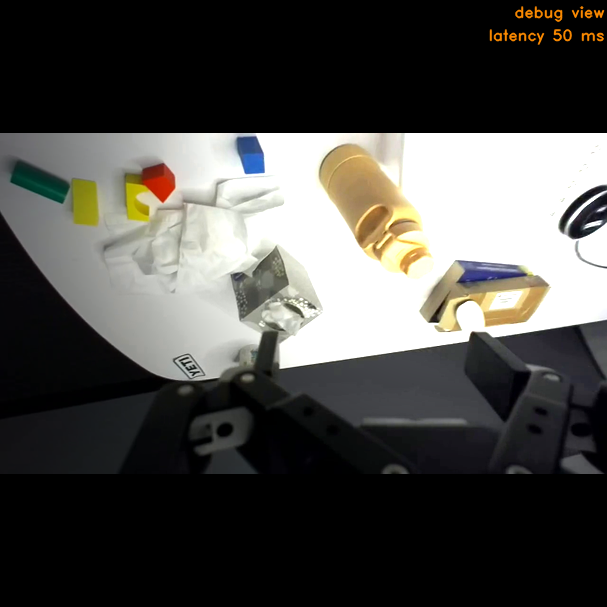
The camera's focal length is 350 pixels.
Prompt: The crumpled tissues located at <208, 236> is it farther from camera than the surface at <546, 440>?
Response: yes

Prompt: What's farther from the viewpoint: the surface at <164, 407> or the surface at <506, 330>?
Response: surface at <506, 330>

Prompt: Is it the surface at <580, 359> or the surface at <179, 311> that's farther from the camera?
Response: surface at <580, 359>

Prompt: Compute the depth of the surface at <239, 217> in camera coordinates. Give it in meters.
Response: 0.544

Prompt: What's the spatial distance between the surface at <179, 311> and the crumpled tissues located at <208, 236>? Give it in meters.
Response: 0.244

